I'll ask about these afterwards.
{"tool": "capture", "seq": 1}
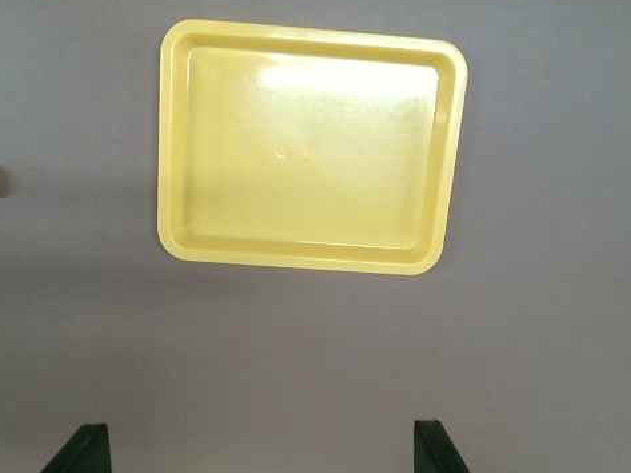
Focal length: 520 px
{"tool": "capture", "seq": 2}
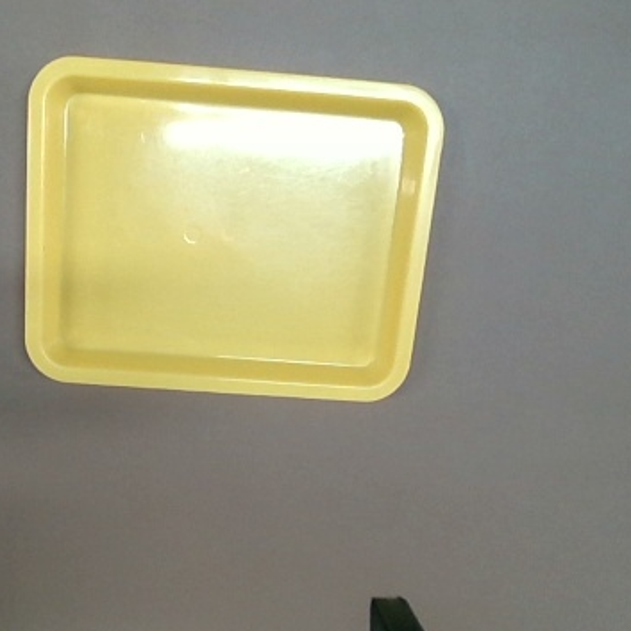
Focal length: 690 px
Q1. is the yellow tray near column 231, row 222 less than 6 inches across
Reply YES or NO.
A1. NO

